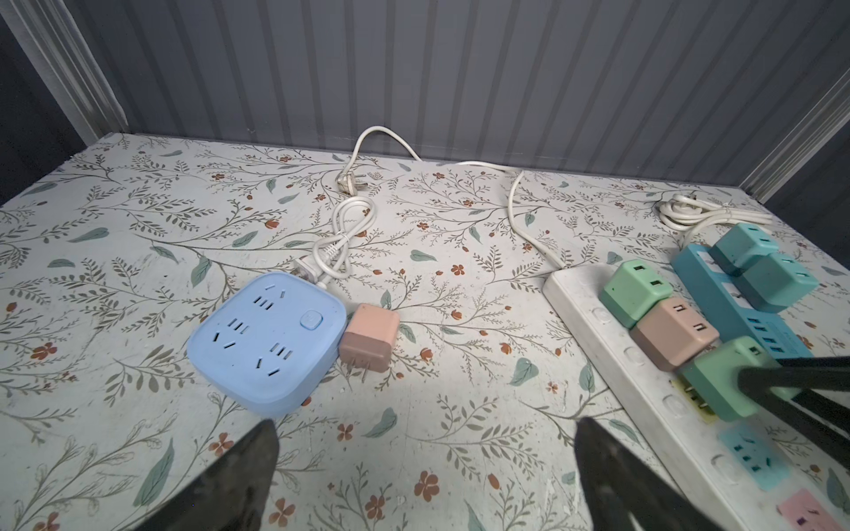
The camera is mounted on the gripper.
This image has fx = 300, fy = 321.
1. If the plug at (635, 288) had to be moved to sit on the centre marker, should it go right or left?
left
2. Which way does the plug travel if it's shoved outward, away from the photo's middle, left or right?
right
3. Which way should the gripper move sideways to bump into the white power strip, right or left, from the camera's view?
right
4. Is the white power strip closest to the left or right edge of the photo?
right
